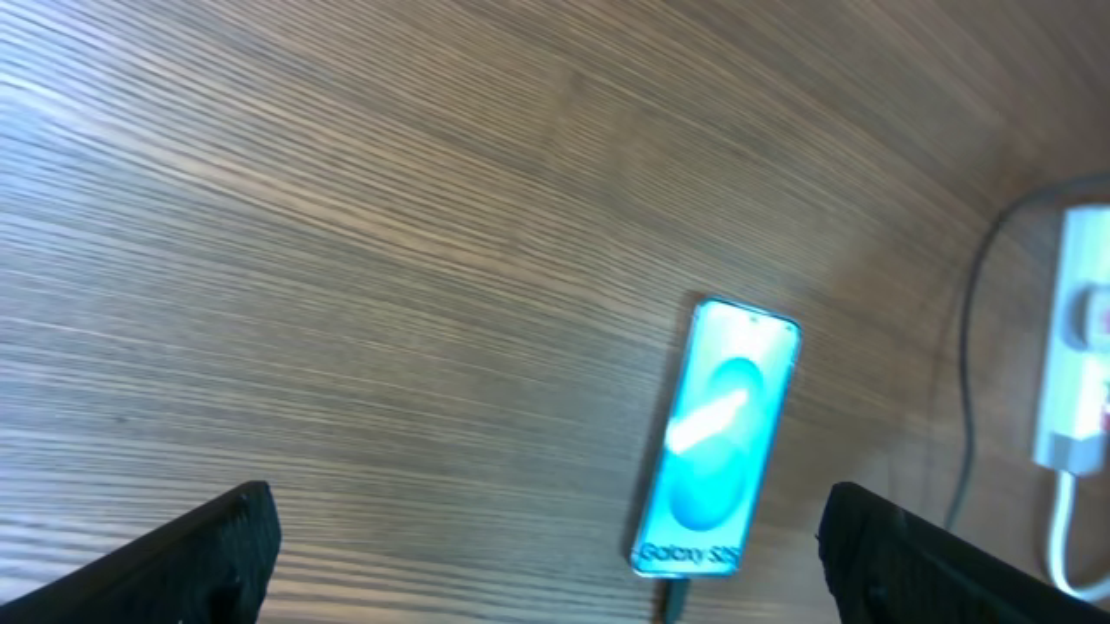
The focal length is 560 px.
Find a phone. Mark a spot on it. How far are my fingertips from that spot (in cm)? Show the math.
Where the fingertips would meet: at (550, 511), depth ≈ 9.5 cm
Phone: at (741, 344), depth ≈ 28.9 cm
Ahead = object depth - fingertip depth = 28.9 - 9.5 = 19.4 cm
Right of the fingertips ≈ 9.6 cm
Down from the fingertips ≈ -1.8 cm
Straight-line distance = sqrt(ahead^2 + right^2 + down^2) = sqrt(19.4^2 + 9.6^2 + (-1.8)^2) = 21.7 cm
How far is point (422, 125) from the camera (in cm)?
22.0
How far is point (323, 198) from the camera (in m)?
0.21
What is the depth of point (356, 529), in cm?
22.8
